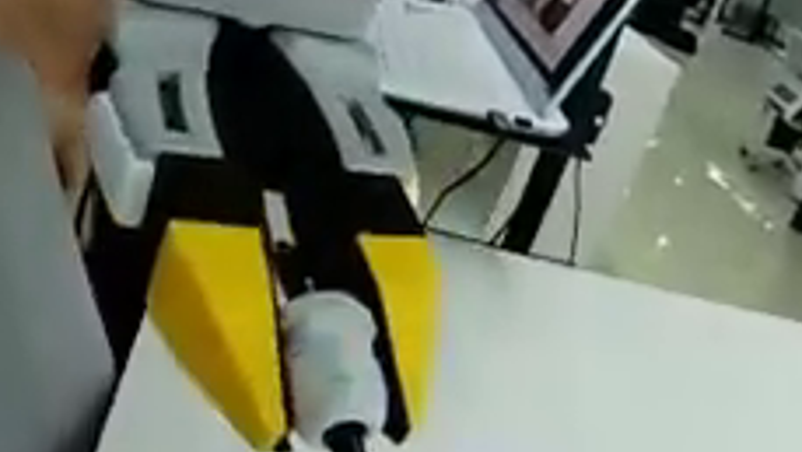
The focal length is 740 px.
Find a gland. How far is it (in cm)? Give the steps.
Location: (330, 376)
Opposite edges: (284, 373), (378, 361)
Apparent span = sqrt((378 - 284)^2 + (373 - 361)^2) = 95 px
Real span ≈ 2.0 cm
Distance from the camera = focal length * real span / apparent span = 740 * 2.0 / 95 = 15.6 cm
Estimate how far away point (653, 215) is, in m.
3.004
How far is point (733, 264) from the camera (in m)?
2.815
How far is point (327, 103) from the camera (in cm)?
21.5
